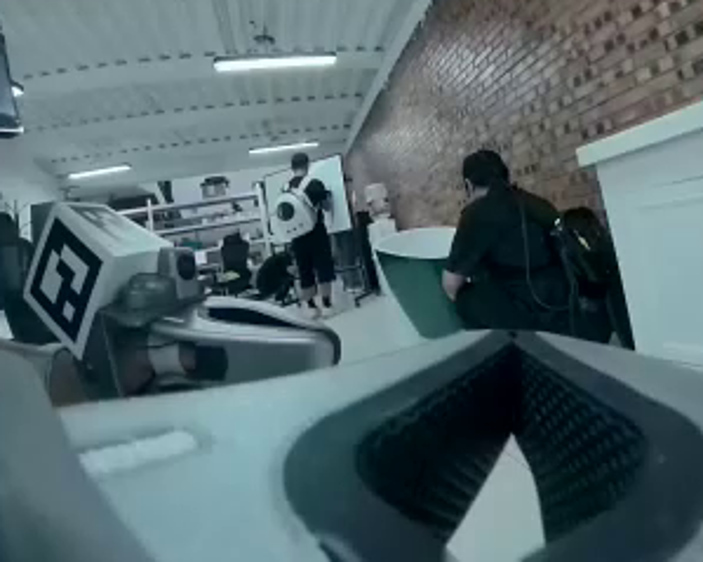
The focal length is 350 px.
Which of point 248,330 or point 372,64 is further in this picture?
point 372,64

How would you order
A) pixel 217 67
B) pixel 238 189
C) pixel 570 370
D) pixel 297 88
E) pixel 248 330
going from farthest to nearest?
1. pixel 238 189
2. pixel 297 88
3. pixel 217 67
4. pixel 248 330
5. pixel 570 370

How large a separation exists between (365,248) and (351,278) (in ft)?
1.70

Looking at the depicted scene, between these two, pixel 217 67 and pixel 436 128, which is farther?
pixel 217 67

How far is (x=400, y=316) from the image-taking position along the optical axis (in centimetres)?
305.3

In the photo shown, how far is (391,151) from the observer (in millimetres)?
3992

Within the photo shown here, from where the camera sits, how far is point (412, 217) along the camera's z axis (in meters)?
3.79

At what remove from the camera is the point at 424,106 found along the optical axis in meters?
2.79

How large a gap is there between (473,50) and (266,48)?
2.72m

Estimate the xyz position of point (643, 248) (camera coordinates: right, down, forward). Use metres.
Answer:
(0.656, -0.030, 0.647)

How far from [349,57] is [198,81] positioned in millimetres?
1968

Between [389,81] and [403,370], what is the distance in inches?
163.71

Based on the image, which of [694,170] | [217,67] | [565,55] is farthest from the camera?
[217,67]

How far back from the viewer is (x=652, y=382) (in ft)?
0.22

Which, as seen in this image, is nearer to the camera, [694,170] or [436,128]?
[694,170]

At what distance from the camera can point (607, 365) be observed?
82 mm

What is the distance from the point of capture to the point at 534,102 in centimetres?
141.9

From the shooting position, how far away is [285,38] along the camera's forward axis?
3.50m

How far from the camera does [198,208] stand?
614.9 centimetres

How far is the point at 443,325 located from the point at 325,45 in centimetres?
346.4

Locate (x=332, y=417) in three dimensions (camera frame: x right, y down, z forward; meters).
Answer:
(-0.005, 0.028, 0.081)

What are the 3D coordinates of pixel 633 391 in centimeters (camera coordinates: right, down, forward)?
(5.9, 3.1, 6.7)

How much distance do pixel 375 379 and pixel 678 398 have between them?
7.1 centimetres
